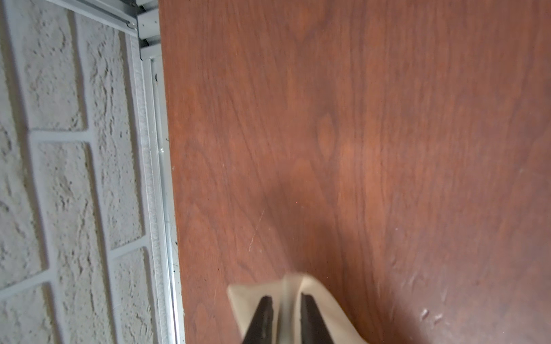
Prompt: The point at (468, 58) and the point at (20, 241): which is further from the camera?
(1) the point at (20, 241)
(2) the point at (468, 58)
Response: 1

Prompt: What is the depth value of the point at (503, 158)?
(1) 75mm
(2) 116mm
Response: 2

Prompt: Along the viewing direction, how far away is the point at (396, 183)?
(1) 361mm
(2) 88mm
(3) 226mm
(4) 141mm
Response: 4

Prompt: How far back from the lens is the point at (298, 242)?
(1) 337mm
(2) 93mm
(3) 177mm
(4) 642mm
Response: 3

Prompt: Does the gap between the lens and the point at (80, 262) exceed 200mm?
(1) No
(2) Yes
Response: 2

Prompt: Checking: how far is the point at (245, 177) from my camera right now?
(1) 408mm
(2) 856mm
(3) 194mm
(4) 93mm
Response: 3

